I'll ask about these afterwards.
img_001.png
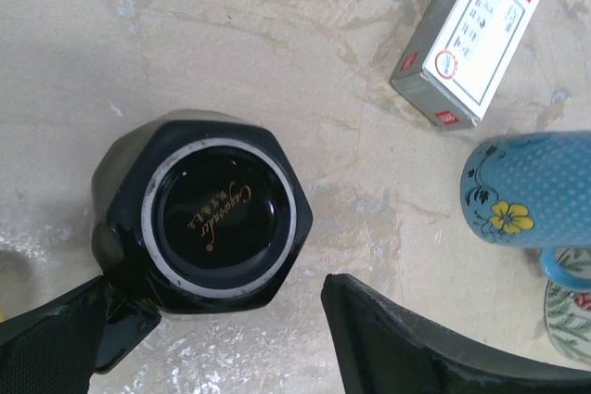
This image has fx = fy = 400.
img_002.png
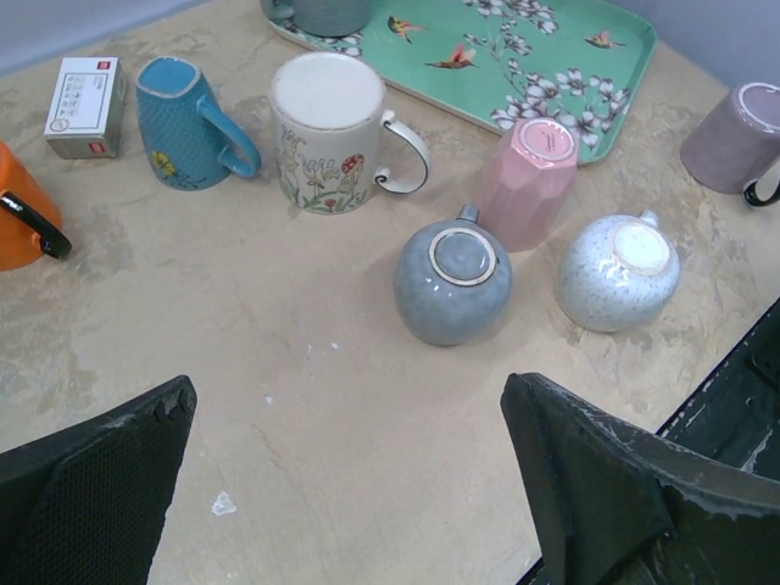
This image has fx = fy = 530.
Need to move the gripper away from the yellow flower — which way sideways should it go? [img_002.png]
Right
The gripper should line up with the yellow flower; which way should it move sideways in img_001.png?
Right
